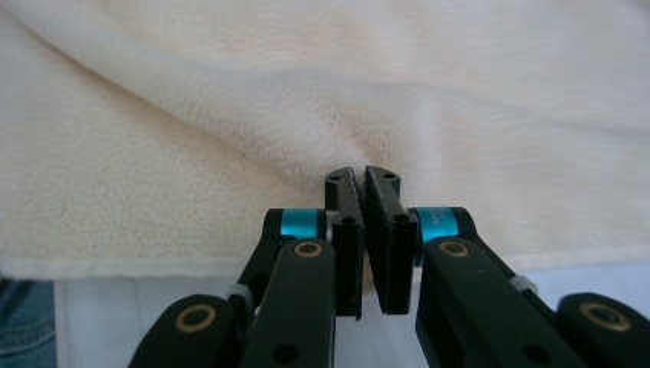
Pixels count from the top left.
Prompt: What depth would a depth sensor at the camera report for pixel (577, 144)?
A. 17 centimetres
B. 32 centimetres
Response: A

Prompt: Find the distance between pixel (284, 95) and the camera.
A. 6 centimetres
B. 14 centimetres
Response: B

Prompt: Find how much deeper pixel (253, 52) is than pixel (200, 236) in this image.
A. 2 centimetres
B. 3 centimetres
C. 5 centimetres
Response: C

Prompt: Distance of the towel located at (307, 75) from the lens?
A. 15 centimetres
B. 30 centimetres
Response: A

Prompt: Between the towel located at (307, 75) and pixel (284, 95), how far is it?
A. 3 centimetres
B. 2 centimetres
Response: B

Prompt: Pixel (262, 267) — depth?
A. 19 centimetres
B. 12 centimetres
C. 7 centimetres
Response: C

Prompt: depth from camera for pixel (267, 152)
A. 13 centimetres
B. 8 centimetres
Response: A

